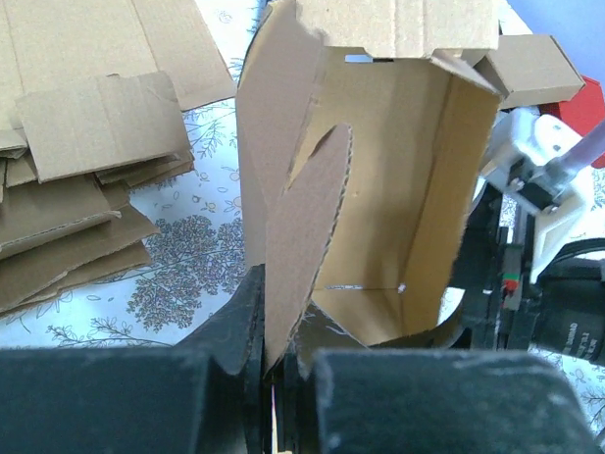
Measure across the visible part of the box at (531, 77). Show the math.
Physical span ≈ 9.6 cm
Opposite edges: (503, 35), (548, 102)
Apparent span = √((548 − 503)² + (102 − 35)²) = 81 px
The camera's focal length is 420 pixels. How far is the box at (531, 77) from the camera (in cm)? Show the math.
Distance from the camera = focal length × physical span ÷ apparent span = 420 × 9.6 ÷ 81 = 49.8 cm
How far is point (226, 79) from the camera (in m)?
0.298
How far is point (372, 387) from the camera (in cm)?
3.1
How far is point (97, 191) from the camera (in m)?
0.288
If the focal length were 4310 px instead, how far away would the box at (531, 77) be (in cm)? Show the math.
Distance from the camera = focal length × physical span ÷ apparent span = 4310 × 9.6 ÷ 81 = 510.8 cm
